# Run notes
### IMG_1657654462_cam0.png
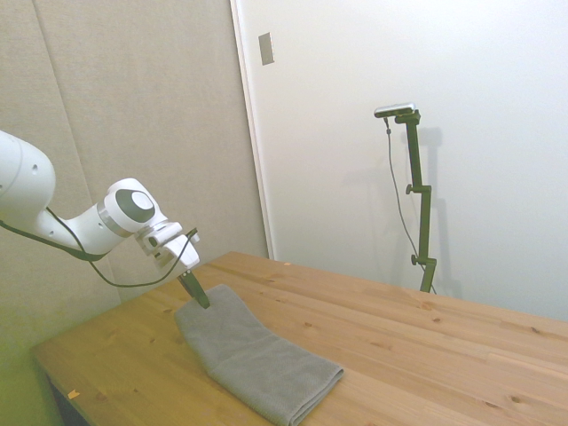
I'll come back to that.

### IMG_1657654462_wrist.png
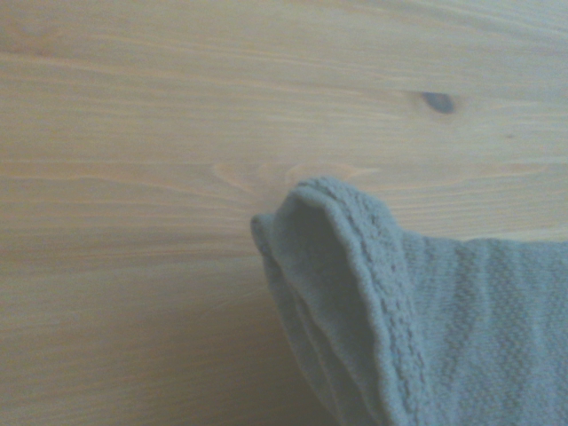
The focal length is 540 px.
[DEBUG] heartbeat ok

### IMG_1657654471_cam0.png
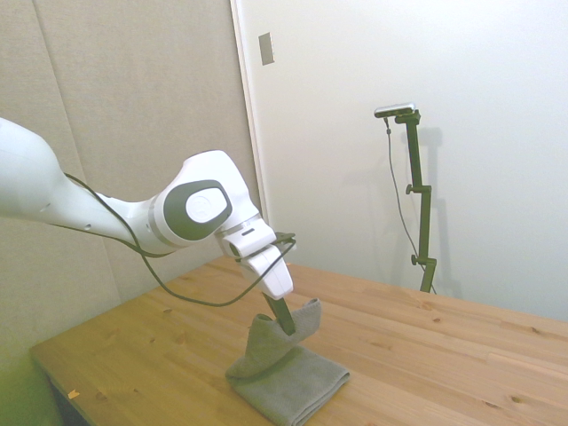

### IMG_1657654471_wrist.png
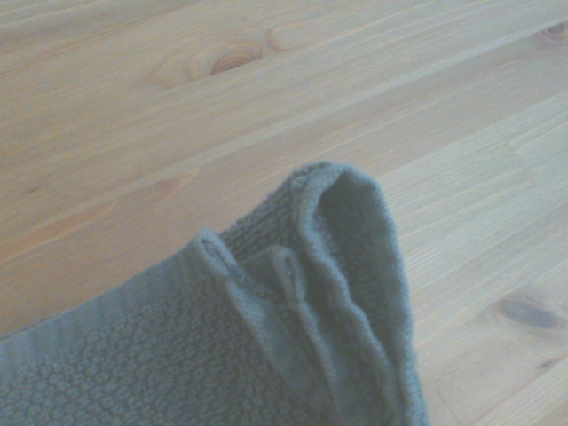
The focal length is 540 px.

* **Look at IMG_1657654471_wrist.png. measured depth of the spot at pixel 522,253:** 323 mm.
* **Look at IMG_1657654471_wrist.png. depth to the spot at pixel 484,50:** 362 mm.
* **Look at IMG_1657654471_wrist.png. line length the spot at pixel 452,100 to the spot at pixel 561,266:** 122 mm.
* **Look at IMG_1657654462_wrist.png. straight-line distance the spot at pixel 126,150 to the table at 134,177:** 12 mm.
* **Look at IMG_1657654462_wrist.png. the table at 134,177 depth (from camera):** 230 mm.
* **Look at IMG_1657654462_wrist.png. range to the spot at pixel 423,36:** 337 mm.
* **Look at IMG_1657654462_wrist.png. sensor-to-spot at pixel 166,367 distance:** 219 mm.
